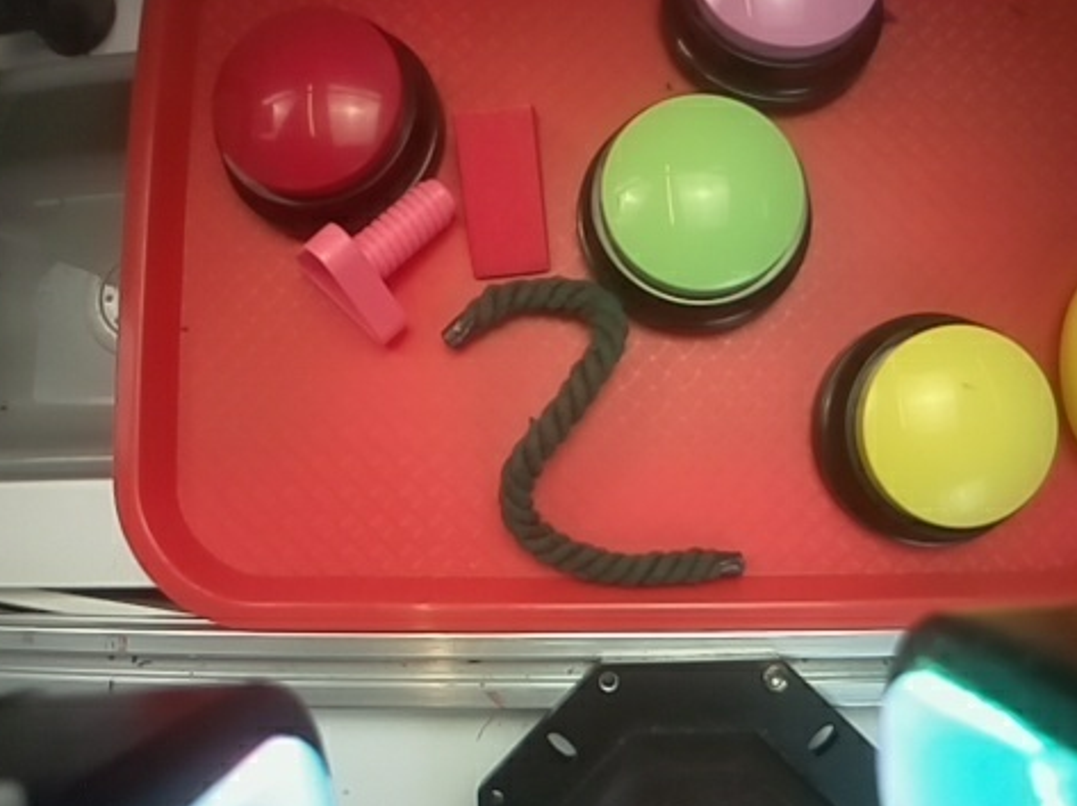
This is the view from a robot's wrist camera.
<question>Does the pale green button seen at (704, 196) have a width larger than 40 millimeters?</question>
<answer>Yes</answer>
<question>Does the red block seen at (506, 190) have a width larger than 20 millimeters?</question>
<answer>Yes</answer>
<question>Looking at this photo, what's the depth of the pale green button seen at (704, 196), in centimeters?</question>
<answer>The depth is 25.2 centimeters.</answer>
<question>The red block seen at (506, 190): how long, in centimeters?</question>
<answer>6.0 centimeters end to end.</answer>
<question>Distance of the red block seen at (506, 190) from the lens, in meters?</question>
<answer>Somewhere near 0.277 meters.</answer>
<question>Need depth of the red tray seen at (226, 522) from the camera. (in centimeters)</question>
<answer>I'd say 27.9 centimeters.</answer>
